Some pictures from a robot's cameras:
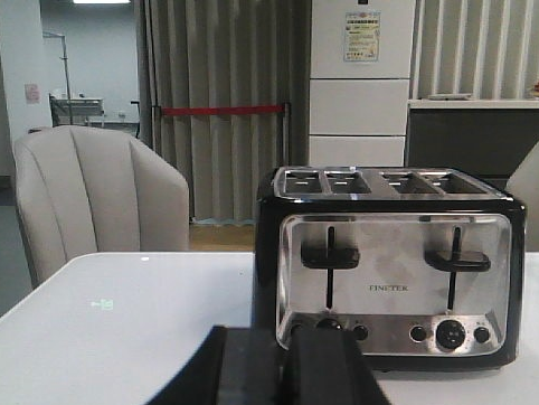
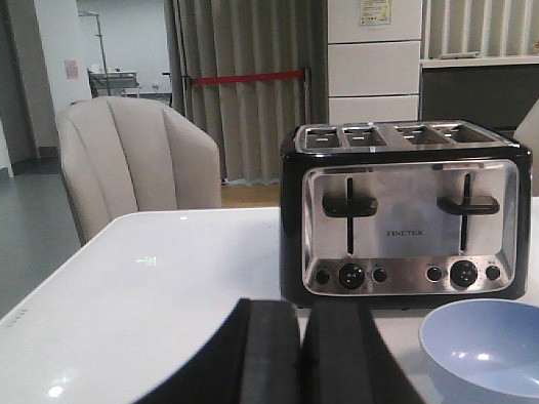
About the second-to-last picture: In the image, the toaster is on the right.
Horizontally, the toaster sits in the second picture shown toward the right.
